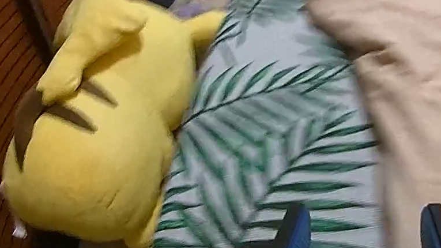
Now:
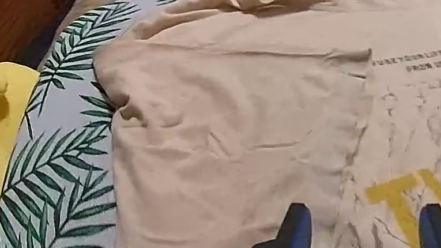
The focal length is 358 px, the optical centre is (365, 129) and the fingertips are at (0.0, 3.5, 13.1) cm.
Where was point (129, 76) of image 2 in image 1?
[375, 26]
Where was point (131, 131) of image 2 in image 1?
[393, 75]
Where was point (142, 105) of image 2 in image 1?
[403, 54]
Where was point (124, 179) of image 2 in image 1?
[392, 119]
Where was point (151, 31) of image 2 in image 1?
out of view
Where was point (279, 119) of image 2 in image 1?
out of view
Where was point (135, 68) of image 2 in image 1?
[376, 19]
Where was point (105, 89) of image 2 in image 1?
[335, 34]
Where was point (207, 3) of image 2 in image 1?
out of view
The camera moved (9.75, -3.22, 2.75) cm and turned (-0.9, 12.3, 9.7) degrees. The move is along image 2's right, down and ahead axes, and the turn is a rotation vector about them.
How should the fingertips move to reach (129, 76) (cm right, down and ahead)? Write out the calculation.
Same point in image 1: (375, 26)
Lens distortion: too large to triangulate
Depth ≈ 19.2 cm
Right of the camera ≈ -15.2 cm
Down from the camera ≈ -3.4 cm
From the fingertips = (right, down, depth) - fingertips = (-15.2, -3.4, 19.2) - (0.0, 3.5, 13.1) = (-15.2, -6.9, 6.1) cm
Between the fingers? no
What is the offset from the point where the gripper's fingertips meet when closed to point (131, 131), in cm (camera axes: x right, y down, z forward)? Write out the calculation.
Same point in image 1: (393, 75)
Lens distortion: too large to triangulate
Depth ≈ 16.8 cm
Right of the camera ≈ -13.0 cm
Down from the camera ≈ 0.1 cm
From the fingertips = (right, down, depth) - fingertips = (-13.0, 0.1, 16.8) - (0.0, 3.5, 13.1) = (-13.0, -3.4, 3.7) cm
Between the fingers? no
